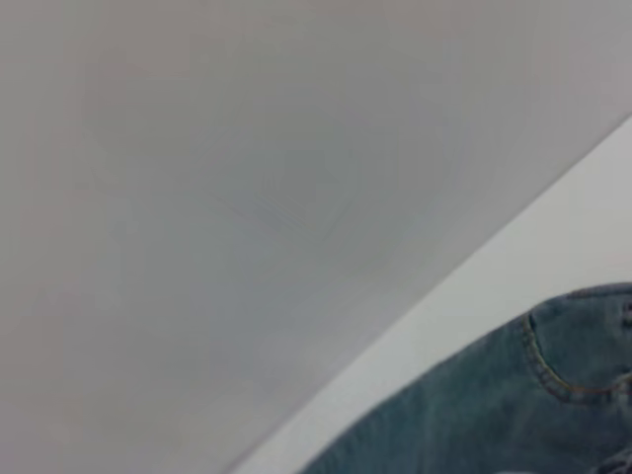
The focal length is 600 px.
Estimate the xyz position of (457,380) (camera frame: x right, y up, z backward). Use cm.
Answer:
(9.6, -10.2, -42.9)

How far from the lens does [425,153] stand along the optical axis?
410 millimetres

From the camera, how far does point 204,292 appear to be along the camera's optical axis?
1.758 ft

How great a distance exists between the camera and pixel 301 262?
494mm

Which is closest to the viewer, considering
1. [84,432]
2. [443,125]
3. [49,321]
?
[443,125]

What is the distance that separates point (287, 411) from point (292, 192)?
1.143 ft

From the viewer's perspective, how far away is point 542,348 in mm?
364

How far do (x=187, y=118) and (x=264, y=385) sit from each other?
35.3cm

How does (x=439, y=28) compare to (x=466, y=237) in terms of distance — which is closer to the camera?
(x=439, y=28)

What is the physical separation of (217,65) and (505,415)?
280mm

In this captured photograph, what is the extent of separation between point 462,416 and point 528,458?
0.233ft

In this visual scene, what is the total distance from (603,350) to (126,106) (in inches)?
12.64

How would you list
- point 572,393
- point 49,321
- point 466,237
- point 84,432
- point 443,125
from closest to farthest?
1. point 572,393
2. point 443,125
3. point 466,237
4. point 49,321
5. point 84,432

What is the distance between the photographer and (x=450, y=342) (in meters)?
0.475

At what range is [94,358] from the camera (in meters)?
0.623

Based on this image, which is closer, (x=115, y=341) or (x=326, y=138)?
(x=326, y=138)

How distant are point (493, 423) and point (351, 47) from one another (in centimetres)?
24.9

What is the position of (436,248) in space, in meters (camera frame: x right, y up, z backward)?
(0.091, -0.009, -0.482)

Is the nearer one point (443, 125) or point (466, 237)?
point (443, 125)

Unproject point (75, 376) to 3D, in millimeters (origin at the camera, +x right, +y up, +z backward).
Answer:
(-269, -151, -655)

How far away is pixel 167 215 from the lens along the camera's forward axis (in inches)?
18.24

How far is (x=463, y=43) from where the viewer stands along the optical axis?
353 mm

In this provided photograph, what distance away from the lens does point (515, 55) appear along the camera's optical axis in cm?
35.7
